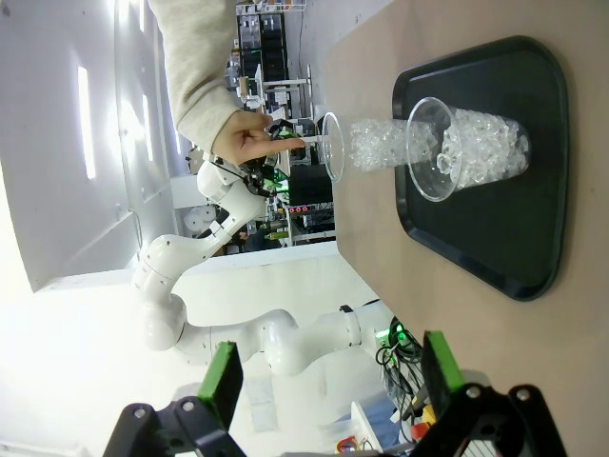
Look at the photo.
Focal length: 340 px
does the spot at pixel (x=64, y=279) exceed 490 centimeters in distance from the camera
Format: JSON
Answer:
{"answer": false}
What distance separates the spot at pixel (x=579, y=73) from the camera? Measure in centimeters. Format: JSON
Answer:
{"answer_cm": 19}
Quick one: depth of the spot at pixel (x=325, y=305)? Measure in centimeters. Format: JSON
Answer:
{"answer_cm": 205}
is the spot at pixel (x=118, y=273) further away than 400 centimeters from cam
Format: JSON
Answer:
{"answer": false}
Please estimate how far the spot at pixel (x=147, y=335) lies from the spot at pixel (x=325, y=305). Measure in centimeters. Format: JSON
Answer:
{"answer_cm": 144}
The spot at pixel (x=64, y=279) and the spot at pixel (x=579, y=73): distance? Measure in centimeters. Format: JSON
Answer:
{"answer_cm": 276}
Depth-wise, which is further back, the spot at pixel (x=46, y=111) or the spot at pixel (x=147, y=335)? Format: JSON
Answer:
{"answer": "spot at pixel (x=46, y=111)"}
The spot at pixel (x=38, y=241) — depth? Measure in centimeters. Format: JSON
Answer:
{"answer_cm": 206}
